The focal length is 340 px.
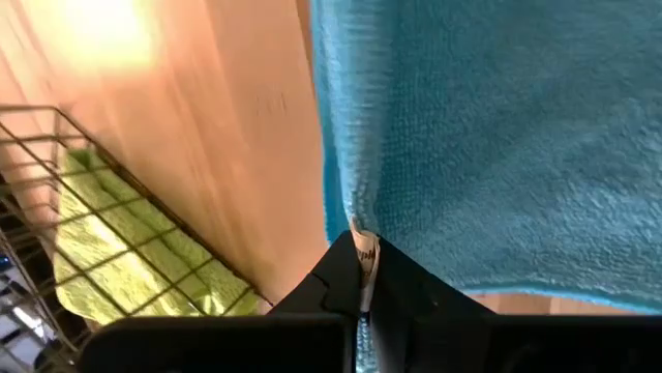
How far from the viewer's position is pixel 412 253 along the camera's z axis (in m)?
0.139

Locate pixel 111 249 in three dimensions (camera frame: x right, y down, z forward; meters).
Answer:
(-0.144, 0.038, 0.214)

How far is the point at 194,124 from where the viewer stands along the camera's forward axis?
6.92 inches

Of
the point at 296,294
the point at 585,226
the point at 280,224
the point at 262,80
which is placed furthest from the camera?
the point at 280,224

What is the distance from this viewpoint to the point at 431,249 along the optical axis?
13.7 cm

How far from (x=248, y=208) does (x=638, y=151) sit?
0.536 feet

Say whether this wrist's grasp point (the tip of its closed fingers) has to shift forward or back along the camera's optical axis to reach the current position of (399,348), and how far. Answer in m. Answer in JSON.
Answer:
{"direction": "back", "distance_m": 0.043}

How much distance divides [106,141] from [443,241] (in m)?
0.213

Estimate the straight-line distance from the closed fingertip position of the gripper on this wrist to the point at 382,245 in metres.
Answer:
0.017

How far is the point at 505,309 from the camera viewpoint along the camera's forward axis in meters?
0.140

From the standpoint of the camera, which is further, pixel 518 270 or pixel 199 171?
pixel 199 171

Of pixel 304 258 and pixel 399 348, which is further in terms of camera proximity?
pixel 304 258

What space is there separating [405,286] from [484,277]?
0.083 m

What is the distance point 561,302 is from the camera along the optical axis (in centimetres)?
13.0

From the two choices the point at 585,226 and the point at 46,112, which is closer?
the point at 585,226

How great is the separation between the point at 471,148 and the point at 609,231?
5.3cm

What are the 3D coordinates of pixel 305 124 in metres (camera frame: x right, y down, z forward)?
(-0.012, -0.028, 0.148)

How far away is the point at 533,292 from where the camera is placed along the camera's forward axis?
0.132m

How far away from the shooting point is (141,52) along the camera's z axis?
0.171 m

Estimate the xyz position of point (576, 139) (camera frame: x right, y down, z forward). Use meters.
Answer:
(0.078, -0.016, 0.106)

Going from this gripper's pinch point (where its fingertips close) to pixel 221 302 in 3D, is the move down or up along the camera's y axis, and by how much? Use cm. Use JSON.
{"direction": "down", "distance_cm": 4.7}

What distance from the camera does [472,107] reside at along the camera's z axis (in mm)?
114

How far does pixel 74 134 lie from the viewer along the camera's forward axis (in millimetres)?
224

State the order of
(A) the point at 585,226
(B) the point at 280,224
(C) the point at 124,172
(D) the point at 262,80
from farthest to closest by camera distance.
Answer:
(C) the point at 124,172
(B) the point at 280,224
(D) the point at 262,80
(A) the point at 585,226

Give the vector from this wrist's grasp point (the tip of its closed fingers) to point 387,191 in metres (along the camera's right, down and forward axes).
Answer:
(0.011, -0.018, 0.024)

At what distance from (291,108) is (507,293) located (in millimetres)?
120

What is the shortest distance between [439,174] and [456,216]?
0.018m
